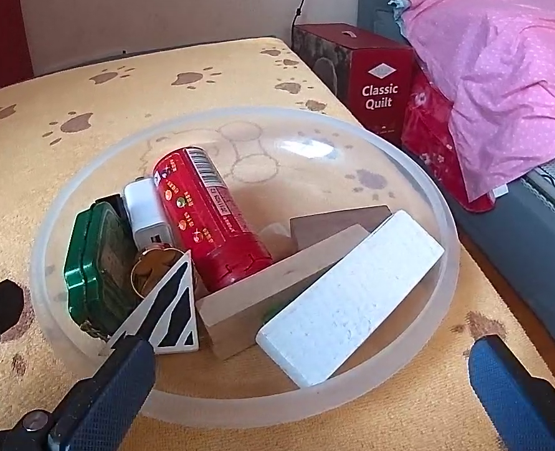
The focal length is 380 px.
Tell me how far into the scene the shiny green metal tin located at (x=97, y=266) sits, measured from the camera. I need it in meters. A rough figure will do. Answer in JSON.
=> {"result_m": 0.15}
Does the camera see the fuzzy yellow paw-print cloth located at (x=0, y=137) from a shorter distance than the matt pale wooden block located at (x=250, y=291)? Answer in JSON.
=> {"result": false}
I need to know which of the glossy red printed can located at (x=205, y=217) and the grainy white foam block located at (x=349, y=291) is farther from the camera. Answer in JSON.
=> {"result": "glossy red printed can"}
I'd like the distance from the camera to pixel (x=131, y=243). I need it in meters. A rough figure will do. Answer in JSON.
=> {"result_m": 0.19}
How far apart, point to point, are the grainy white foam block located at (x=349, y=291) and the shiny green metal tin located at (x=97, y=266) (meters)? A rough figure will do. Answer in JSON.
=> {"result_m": 0.11}
